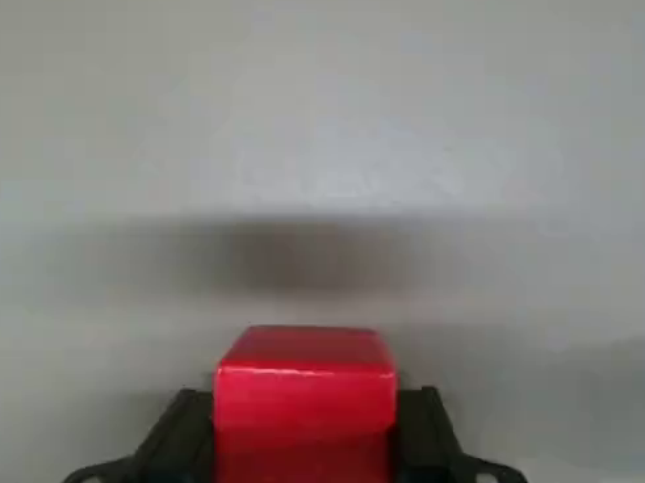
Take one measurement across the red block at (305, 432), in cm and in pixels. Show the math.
Real size ≈ 4.2 cm
Edge pixels: (215, 430), (388, 434)
Apparent size = √((388 - 215)² + (434 - 430)²) = 173 px
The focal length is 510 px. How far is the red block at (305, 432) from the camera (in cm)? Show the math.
Depth = focal length · real size / apparent size = 510 · 4.2 / 173 = 12.4 cm
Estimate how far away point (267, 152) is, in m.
0.18
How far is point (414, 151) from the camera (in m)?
0.18
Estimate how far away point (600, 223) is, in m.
0.19
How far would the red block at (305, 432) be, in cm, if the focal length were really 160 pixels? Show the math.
Depth = focal length · real size / apparent size = 160 · 4.2 / 173 = 3.9 cm
